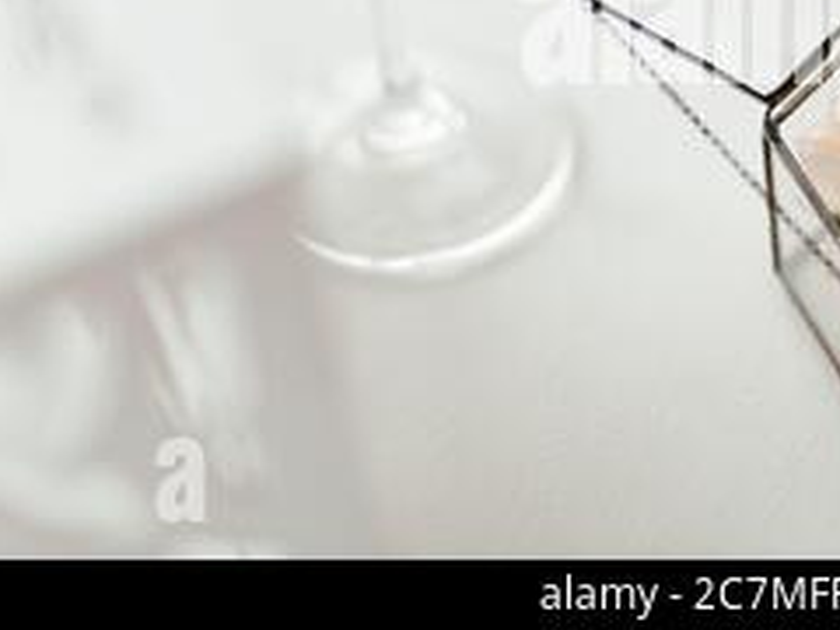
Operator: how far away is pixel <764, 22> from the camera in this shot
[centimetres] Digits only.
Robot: 97.4
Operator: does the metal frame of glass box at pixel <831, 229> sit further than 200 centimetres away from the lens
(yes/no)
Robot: no
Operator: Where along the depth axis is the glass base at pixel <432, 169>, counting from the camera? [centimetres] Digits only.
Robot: 102.2
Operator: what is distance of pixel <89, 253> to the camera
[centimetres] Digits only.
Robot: 99.4
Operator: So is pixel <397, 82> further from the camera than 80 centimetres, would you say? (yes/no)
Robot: yes
